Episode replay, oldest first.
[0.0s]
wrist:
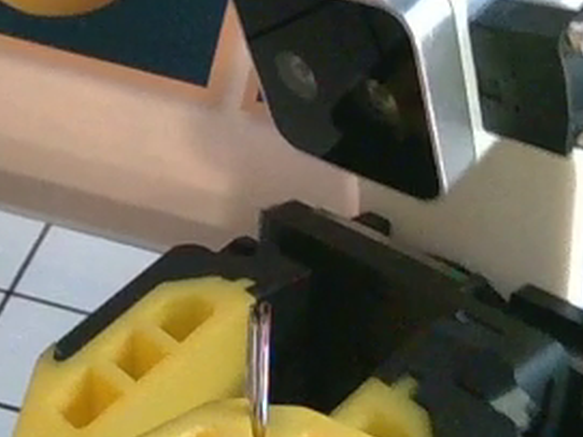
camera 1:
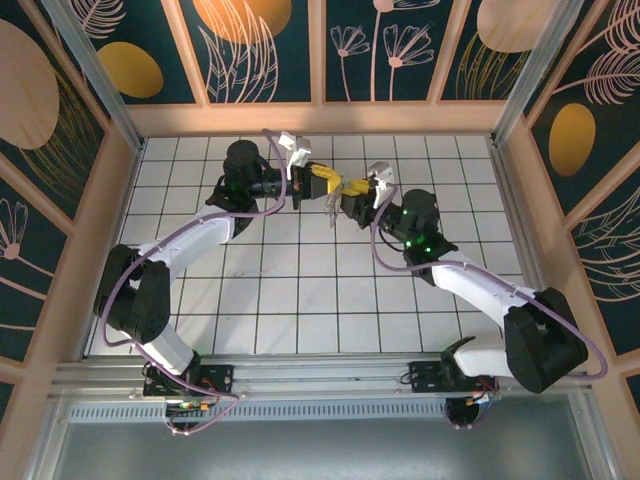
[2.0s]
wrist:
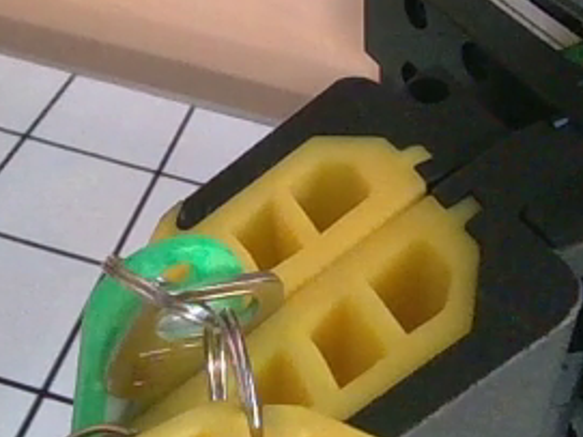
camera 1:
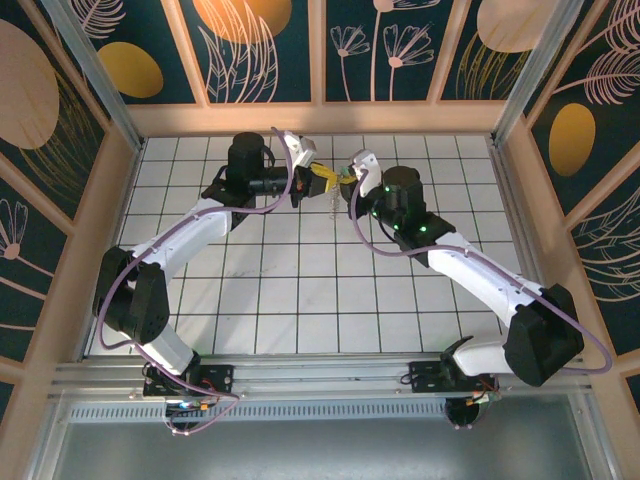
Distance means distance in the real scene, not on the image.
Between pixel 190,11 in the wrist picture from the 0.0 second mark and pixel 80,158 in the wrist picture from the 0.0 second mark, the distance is 16.6 centimeters.
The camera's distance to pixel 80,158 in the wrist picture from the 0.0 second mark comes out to 73.0 centimeters.
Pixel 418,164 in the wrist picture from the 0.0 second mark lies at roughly 14.8 centimeters from the camera.
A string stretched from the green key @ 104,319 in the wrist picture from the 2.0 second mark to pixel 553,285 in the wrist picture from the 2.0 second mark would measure 5.6 centimeters.
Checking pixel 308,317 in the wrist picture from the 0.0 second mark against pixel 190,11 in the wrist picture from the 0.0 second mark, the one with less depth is pixel 308,317 in the wrist picture from the 0.0 second mark.
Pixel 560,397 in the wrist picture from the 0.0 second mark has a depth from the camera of 15.4 centimeters.
